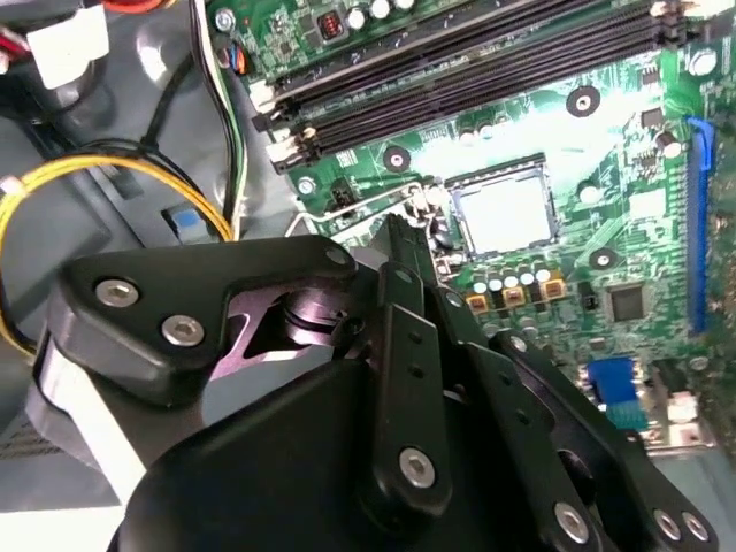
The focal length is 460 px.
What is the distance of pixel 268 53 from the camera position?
0.580 feet

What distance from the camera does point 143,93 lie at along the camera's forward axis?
206 mm

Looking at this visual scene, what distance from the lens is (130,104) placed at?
0.689ft

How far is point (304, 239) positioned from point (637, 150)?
5.66 inches

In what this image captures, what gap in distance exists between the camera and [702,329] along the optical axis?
21.0 cm

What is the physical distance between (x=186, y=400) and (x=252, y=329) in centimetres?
3.1

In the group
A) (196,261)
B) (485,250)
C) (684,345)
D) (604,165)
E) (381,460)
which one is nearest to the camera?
(381,460)

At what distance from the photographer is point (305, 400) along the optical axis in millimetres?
74

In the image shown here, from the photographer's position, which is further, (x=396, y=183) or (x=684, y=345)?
(x=684, y=345)

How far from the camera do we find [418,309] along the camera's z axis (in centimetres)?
11.0

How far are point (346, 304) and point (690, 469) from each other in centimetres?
20.2

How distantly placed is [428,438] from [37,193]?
0.22 meters

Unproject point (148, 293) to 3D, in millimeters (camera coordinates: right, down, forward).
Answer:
(-36, 3, 75)

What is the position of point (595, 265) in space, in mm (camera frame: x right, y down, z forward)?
(106, -4, 211)

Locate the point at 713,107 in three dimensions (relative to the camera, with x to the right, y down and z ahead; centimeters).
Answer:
(12.6, -6.0, 16.4)

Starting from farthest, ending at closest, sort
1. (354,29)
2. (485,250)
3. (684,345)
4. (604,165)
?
(684,345), (485,250), (604,165), (354,29)

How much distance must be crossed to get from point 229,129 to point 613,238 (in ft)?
0.58

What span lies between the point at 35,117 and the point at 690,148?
11.24 inches

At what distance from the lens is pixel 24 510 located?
4.86 inches

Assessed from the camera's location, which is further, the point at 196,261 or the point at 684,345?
the point at 684,345

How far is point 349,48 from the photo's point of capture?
0.542 ft

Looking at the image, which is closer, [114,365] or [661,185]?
[114,365]

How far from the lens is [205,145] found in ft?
0.71
